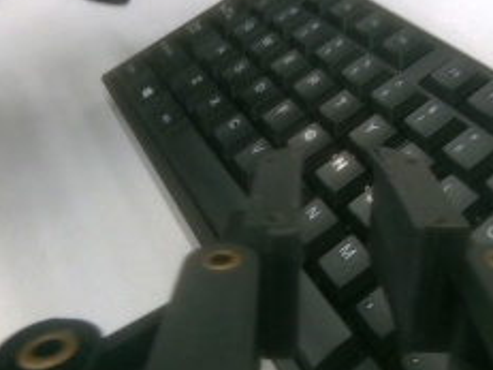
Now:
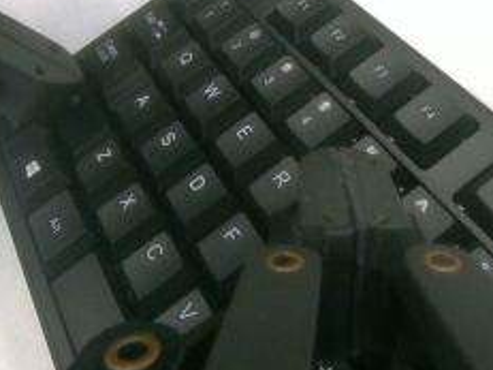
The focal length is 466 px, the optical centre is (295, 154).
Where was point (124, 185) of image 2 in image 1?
[211, 94]
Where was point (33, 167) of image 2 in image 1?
[147, 91]
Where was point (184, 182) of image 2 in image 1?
[251, 88]
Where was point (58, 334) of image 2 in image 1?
[171, 175]
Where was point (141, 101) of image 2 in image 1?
[220, 51]
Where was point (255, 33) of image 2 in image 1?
[293, 10]
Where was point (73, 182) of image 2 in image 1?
[175, 98]
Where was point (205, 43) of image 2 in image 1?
[260, 20]
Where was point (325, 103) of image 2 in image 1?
[339, 41]
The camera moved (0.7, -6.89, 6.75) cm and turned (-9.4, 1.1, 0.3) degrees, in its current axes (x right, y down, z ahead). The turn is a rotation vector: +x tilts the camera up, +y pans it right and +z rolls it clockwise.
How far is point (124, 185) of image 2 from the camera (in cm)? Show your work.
In image 1: (211, 94)
Lens distortion: small
Without the rotation = (211, 94) rotated by (9.4, -1.1, -0.3) degrees = (198, 14)
Disparity in y = 14 - 185 = -171 px
Pixels from centre = 14 - 154 = -140 px
Depth = (focal length · move down - pixels from centre · move ahead) / disparity = (466 · (-6.89) - (-140) · 6.75) / (-171) = (-3210.74 - (-945)) / (-171) = -2265.74 / (-171) = 13.2 cm
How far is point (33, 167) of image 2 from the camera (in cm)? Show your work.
In image 1: (147, 91)
Lens distortion: small
Without the rotation = (147, 91) rotated by (9.4, -1.1, -0.3) degrees = (131, 11)
Disparity in y = 11 - 167 = -156 px
Pixels from centre = 11 - 154 = -143 px
Depth = (focal length · move down - pixels from centre · move ahead) / disparity = (466 · (-6.89) - (-143) · 6.75) / (-156) = (-3210.74 - (-965.25)) / (-156) = -2245.49 / (-156) = 14.4 cm
